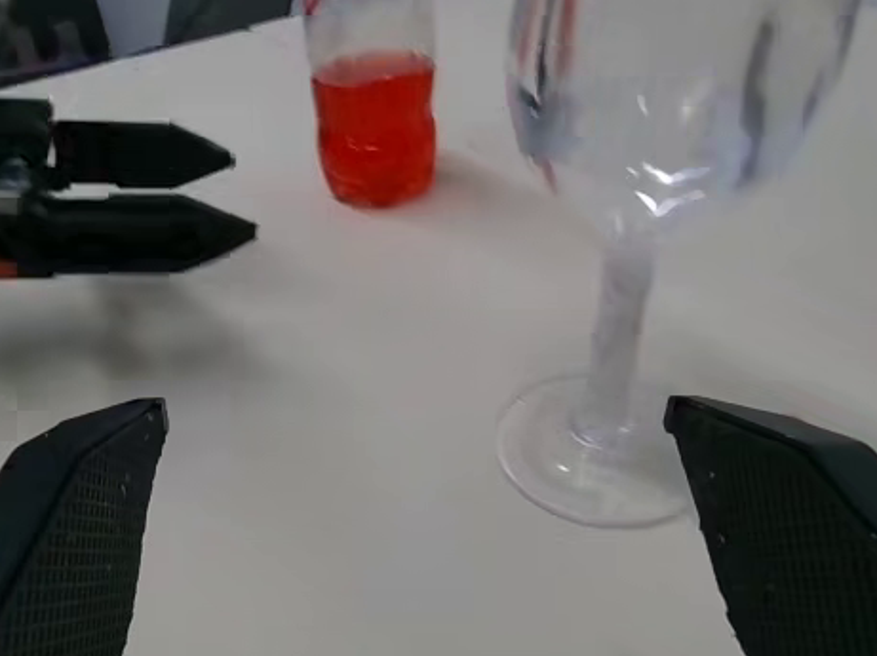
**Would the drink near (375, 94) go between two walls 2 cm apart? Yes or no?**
no

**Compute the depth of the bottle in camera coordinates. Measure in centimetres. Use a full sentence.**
In camera coordinates, the bottle has a depth of 35.4 cm.

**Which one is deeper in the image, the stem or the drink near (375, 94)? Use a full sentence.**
Between the drink near (375, 94) and the stem, the greater distance from the camera belongs to the drink.

